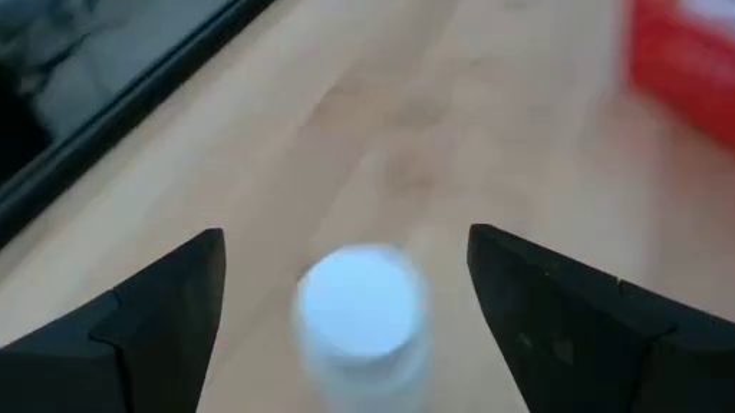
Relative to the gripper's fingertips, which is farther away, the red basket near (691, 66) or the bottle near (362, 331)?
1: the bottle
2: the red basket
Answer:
2
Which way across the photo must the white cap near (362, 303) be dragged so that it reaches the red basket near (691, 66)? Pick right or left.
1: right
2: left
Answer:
1
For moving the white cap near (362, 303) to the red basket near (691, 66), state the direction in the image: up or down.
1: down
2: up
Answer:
2
